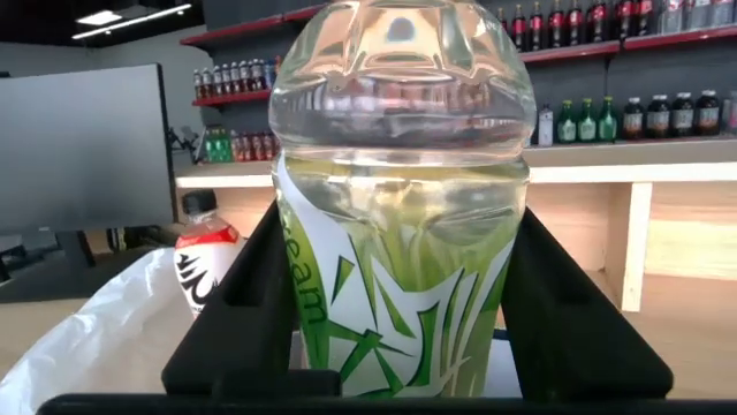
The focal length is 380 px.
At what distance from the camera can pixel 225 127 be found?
2334 millimetres

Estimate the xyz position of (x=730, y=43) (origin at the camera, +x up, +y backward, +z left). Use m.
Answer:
(0.694, -1.532, -1.500)

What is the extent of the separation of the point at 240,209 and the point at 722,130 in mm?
1870

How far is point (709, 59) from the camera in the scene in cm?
157.6

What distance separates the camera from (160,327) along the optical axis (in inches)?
13.41

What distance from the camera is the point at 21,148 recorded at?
0.701m

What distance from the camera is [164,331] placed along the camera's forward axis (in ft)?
1.127

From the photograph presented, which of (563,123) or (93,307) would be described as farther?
(563,123)

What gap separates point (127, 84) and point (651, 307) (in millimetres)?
854

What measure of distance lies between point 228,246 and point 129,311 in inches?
4.22

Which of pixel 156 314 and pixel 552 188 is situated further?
pixel 552 188

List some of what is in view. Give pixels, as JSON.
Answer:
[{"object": "bottle", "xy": [401, 150]}]

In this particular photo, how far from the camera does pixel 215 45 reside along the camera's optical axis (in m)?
2.198

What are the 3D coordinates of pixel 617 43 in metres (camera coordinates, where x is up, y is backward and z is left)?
(0.717, -1.582, -1.072)

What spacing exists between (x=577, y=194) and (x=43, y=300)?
2.987 feet

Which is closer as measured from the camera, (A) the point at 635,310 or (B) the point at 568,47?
(A) the point at 635,310

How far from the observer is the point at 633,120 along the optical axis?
159.0cm

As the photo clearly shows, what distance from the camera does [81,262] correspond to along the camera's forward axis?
2.473ft
